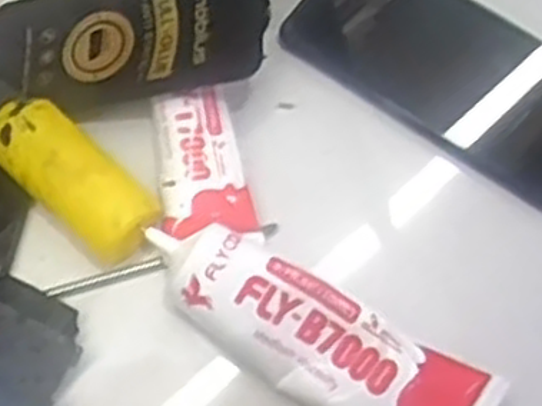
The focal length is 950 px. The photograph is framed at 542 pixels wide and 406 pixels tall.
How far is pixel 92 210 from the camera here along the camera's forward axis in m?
0.40

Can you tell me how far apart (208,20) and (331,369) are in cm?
17.0

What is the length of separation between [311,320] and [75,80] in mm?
166

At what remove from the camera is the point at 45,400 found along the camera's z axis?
15.68 inches

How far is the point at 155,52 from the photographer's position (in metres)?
0.45

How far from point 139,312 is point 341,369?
0.313 feet

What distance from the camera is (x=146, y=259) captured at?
433 millimetres

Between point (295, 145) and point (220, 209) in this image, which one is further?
point (295, 145)

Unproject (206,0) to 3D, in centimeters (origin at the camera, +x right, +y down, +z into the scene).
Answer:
(-3.0, -9.5, 44.8)

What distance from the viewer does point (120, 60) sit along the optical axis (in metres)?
0.45

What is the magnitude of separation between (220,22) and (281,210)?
359 mm

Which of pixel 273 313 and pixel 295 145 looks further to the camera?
pixel 295 145

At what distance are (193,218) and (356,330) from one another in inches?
3.59

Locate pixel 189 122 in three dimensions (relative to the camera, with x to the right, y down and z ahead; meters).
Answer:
(-0.038, -0.037, 0.442)

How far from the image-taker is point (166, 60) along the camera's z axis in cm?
44.1

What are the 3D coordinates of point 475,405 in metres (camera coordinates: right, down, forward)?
(0.083, 0.082, 0.390)

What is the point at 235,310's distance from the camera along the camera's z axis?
395 millimetres

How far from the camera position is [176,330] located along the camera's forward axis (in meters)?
0.42

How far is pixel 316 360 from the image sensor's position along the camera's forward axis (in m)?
0.40

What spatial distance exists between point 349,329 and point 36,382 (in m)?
0.13
